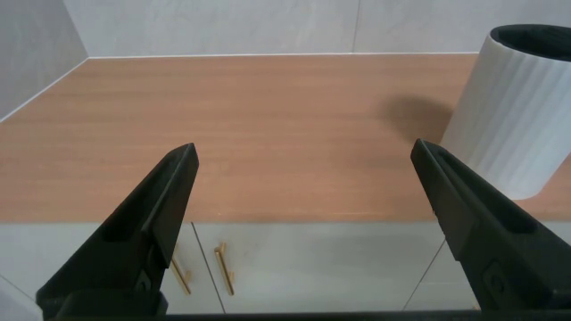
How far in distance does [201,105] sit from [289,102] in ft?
0.642

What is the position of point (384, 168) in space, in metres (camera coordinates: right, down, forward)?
(0.163, 0.006, 0.486)

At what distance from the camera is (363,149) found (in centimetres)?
52.4

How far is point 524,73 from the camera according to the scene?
1.106ft

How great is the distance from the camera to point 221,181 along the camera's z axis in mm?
456

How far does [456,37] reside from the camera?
855mm

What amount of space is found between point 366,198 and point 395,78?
0.462 m

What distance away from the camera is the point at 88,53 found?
84.7 cm

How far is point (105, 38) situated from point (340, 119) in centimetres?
71.9

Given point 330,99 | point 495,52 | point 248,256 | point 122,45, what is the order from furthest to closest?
point 122,45 → point 330,99 → point 248,256 → point 495,52

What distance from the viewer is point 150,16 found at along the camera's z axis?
786 mm

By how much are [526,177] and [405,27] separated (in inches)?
23.45

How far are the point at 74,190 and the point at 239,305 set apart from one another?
413 mm

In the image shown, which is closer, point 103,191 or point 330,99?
point 103,191

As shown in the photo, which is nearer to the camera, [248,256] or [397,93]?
[248,256]

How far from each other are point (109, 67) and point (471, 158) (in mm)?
893

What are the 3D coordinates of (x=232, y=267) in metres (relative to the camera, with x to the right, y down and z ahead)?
(-0.097, 0.184, 0.519)

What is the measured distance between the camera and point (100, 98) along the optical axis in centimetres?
66.4

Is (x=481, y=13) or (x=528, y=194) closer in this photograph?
(x=528, y=194)

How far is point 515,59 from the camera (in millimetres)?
340

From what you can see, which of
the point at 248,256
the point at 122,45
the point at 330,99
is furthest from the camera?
the point at 122,45

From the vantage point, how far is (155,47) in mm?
844

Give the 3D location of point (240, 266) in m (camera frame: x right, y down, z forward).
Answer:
(-0.082, 0.181, 0.517)
